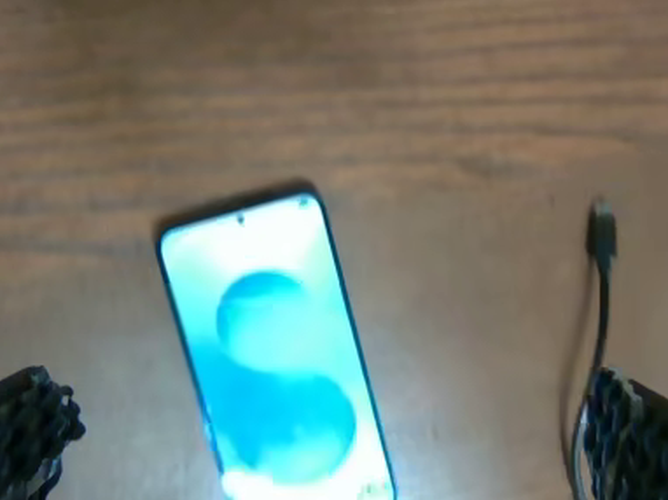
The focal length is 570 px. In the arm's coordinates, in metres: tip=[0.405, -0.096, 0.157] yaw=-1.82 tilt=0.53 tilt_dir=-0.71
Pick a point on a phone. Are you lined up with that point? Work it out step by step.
Phone: pixel (245, 250)
Going straight down, the gripper lands at: (239, 289)
Gap right in the picture ≈ 0.002 m
Gap up in the picture ≈ 0.017 m
Picture right, in the arm's axes = (cos(yaw), sin(yaw)) = (cos(-1.82), sin(-1.82)) = (-0.247, -0.969)
Picture up, in the arm's axes = (-sin(yaw), cos(yaw)) = (0.969, -0.247)
Move = gap right × picture right + gap up × picture up = 0.002 × (-0.247, -0.969) + 0.017 × (0.969, -0.247) = (0.016, -0.006) m
New position = tip + move = (0.405, -0.096) + (0.016, -0.006) = (0.421, -0.102) m
Distance to move = √(0.016² + (-0.006)²) = 0.017 m
Lined up (within 0.02 m)? 0.017 < 0.02, so yes
